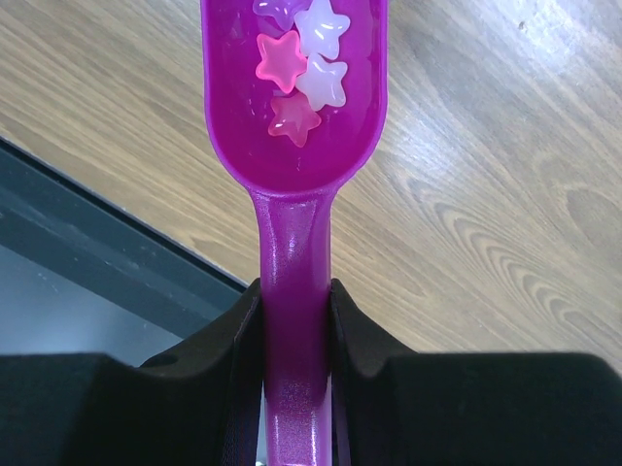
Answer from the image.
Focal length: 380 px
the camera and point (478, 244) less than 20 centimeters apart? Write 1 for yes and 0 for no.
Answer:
0
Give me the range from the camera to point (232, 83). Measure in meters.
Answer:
0.113 meters
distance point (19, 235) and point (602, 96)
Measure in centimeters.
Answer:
48.3 centimeters
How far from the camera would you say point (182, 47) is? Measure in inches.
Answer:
9.1 inches
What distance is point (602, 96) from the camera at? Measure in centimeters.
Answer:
21.6 centimeters
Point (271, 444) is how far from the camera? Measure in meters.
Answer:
0.126 meters
